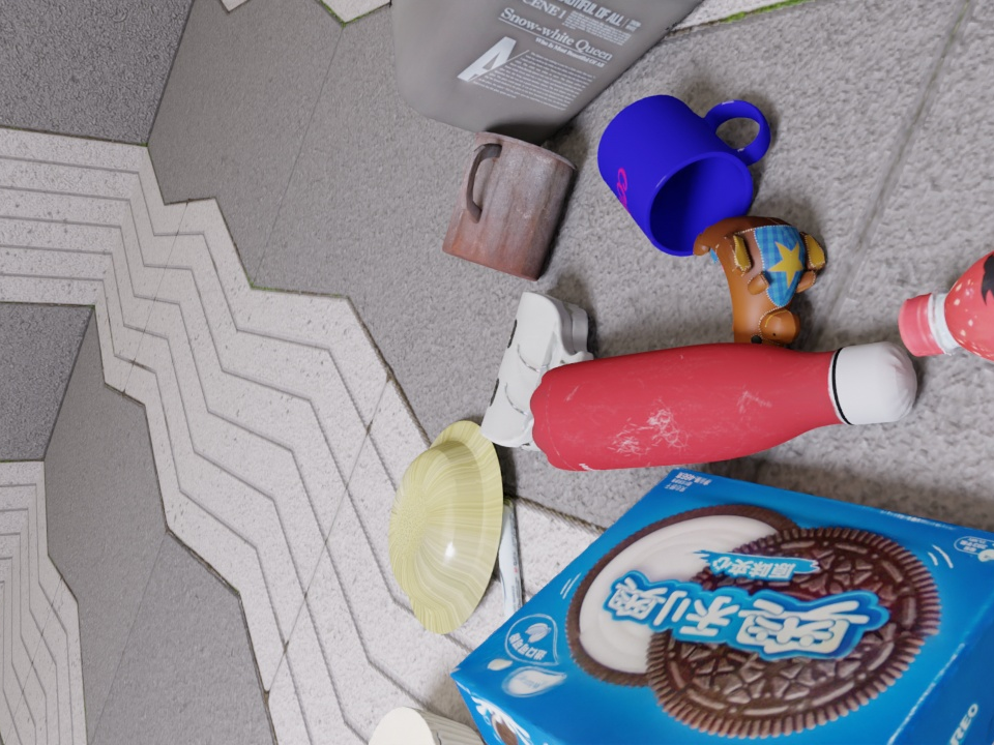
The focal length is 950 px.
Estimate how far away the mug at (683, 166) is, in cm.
65.4
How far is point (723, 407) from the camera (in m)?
0.54
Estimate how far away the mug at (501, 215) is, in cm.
79.2
